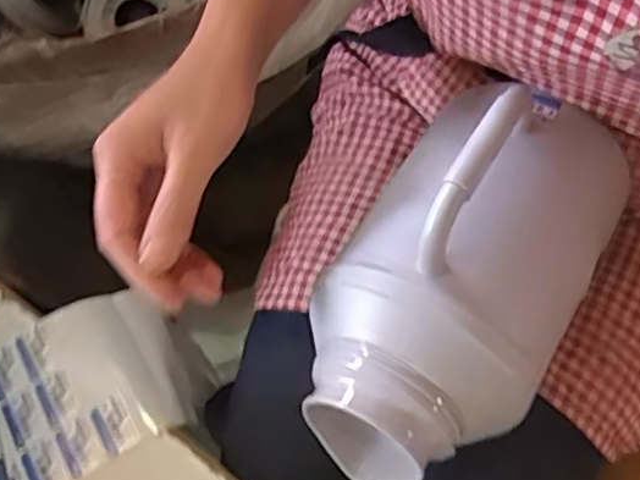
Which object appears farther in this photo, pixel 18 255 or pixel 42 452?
pixel 18 255

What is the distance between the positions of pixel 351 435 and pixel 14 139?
1.733 feet

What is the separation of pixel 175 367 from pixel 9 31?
2.064 feet

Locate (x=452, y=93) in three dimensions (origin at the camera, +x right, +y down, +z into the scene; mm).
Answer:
(89, -99, 481)

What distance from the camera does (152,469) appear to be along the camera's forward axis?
44.4cm

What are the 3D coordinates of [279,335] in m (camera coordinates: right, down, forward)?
(-0.027, 0.063, 0.472)

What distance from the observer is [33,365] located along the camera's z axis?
0.469m

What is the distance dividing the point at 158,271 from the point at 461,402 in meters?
0.166

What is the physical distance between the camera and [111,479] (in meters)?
0.442

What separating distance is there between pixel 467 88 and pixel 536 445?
0.752 feet

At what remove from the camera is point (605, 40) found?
31.0 cm

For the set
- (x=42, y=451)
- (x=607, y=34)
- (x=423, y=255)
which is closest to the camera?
(x=607, y=34)

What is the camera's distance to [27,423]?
18.04 inches

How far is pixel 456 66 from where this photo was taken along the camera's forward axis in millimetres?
481

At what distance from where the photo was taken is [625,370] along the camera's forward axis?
0.449 meters

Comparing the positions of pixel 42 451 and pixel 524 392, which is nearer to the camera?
pixel 524 392

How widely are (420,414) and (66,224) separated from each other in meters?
0.958

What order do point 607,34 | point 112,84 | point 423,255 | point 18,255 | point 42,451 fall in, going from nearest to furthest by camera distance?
point 607,34 < point 423,255 < point 42,451 < point 112,84 < point 18,255

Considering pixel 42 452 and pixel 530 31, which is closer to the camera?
pixel 530 31

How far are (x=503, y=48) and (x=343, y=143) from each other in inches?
7.47

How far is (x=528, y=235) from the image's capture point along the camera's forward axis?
385mm

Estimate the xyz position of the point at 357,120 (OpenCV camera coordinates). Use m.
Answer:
(0.028, -0.091, 0.541)

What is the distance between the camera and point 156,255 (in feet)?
1.176
